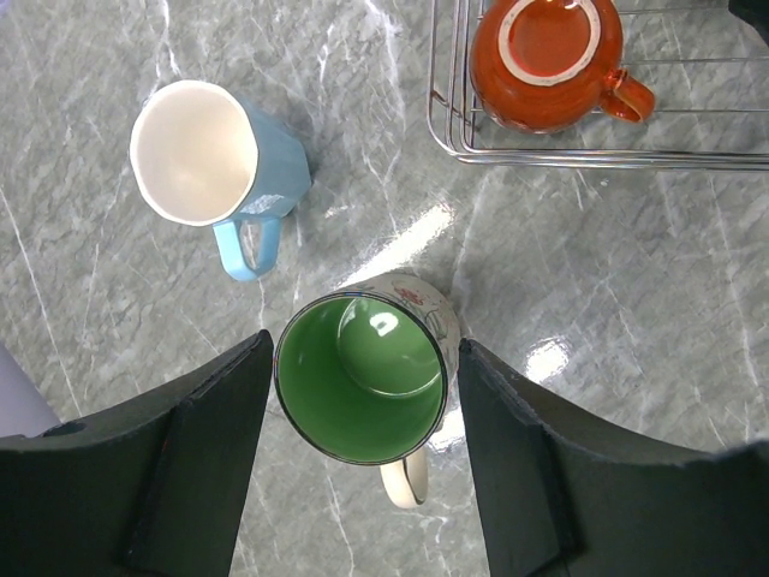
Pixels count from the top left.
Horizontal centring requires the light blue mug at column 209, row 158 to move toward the right.
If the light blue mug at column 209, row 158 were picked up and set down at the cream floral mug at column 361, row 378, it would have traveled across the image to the right.
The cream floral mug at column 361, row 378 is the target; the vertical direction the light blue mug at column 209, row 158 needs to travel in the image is down.
